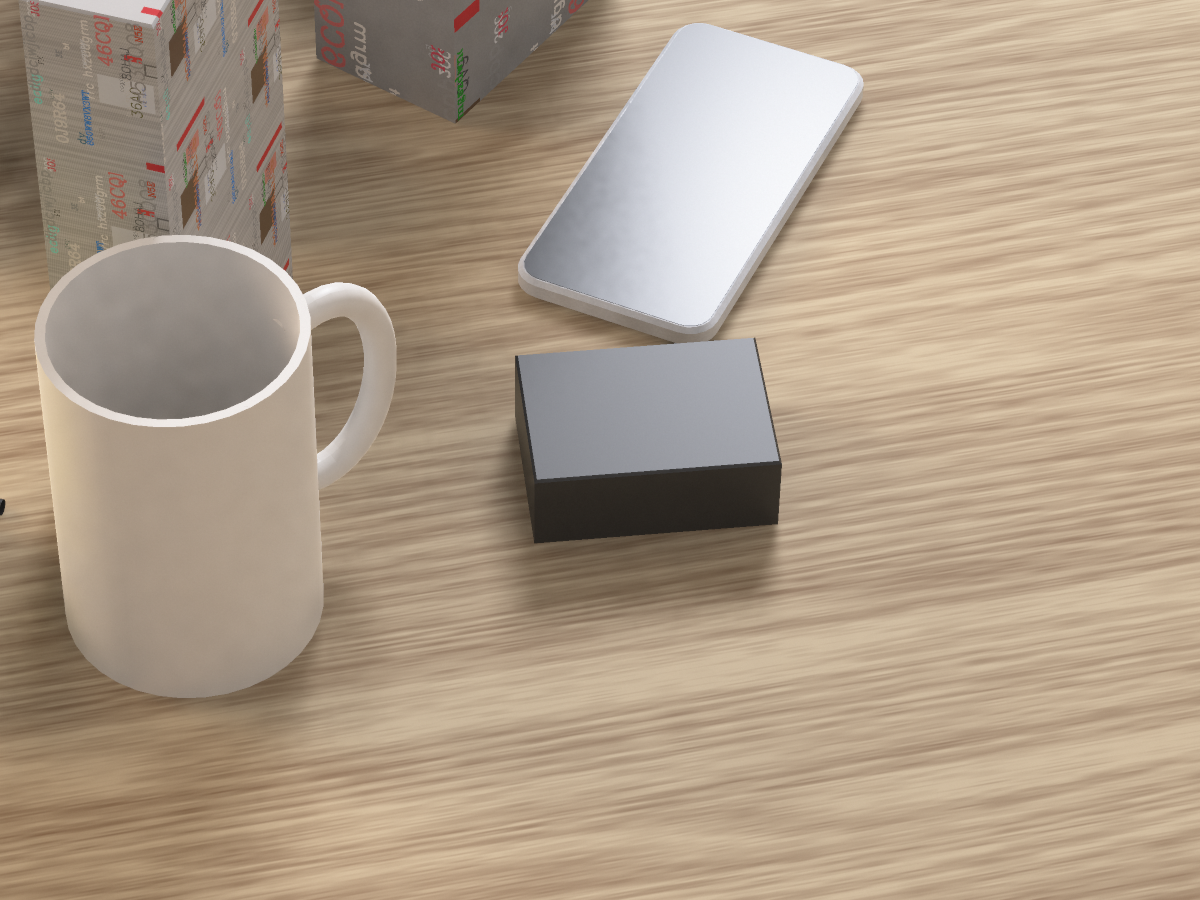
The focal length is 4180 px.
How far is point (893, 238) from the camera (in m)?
1.373
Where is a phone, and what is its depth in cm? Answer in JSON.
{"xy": [691, 184], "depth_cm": 137.7}
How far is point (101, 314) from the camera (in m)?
1.208
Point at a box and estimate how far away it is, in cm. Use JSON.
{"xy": [646, 440], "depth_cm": 126.7}
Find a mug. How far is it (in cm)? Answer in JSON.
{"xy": [198, 496], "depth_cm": 116.9}
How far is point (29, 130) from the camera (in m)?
1.403
